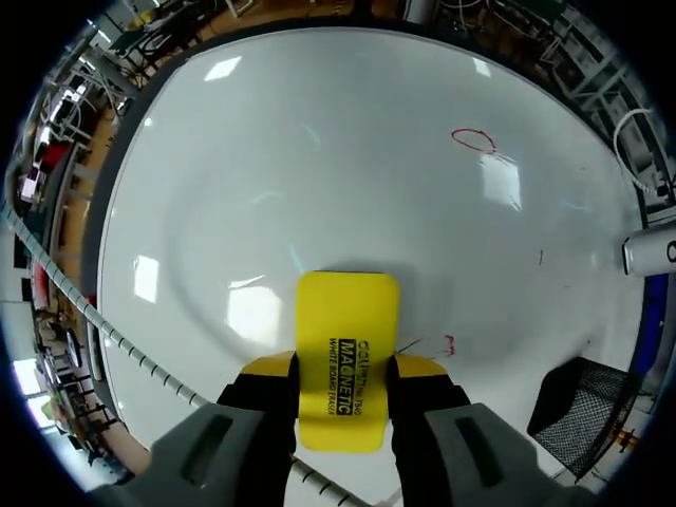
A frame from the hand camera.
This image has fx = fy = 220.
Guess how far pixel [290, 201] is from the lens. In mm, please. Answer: That's 135 millimetres.
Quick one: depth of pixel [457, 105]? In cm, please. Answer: About 13.5 centimetres.
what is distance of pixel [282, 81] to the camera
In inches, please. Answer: It's about 5.8 inches away.
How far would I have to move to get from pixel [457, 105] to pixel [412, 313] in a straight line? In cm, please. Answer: Just about 17.0 centimetres.
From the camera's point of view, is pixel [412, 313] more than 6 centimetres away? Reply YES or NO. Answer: YES
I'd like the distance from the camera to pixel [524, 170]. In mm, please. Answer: Around 127 millimetres.
